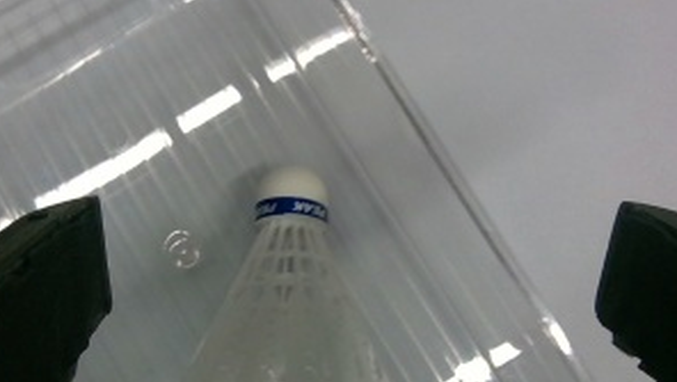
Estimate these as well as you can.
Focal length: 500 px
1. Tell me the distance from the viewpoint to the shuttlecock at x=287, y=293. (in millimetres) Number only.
184
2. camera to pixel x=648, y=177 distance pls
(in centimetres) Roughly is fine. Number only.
21
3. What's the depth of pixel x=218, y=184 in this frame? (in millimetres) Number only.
192
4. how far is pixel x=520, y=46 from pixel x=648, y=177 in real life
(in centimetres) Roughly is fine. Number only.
7
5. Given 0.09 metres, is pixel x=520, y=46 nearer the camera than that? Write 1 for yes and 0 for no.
0
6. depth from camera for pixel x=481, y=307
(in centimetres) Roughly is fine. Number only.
20
